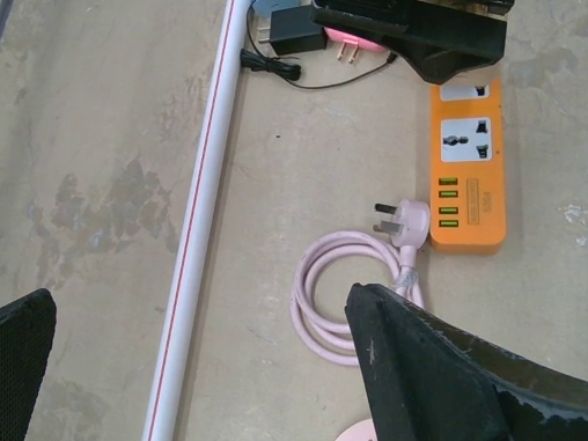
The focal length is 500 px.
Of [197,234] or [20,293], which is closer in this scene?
[197,234]

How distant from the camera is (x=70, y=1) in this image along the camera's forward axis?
59.6cm

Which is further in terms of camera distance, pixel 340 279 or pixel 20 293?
pixel 20 293

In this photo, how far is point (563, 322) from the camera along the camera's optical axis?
0.357 metres

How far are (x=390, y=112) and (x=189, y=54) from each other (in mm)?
225

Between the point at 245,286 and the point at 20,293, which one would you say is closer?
the point at 245,286

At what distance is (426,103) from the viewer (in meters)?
0.425

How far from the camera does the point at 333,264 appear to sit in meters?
0.411

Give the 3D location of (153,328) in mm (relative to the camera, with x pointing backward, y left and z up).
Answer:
(-441, 128, -98)

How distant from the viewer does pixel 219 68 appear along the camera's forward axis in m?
0.467

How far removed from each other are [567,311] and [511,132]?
137 millimetres

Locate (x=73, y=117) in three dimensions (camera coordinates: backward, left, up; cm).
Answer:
(-54.0, 25.2, 11.7)

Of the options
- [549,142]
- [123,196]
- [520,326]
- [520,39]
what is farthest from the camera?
[123,196]

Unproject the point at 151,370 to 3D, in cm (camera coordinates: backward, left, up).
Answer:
(-43.0, 12.7, -13.3)

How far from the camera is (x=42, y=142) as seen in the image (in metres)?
0.544

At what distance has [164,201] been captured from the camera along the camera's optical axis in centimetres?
47.3

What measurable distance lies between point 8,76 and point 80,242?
0.272 metres

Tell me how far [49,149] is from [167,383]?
1.016ft

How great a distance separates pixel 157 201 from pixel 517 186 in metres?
0.311

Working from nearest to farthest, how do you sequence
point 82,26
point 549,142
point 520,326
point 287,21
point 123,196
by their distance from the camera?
point 520,326 → point 549,142 → point 287,21 → point 123,196 → point 82,26

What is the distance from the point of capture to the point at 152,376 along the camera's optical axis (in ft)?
1.404

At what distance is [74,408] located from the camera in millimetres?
441

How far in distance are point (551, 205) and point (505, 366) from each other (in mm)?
322
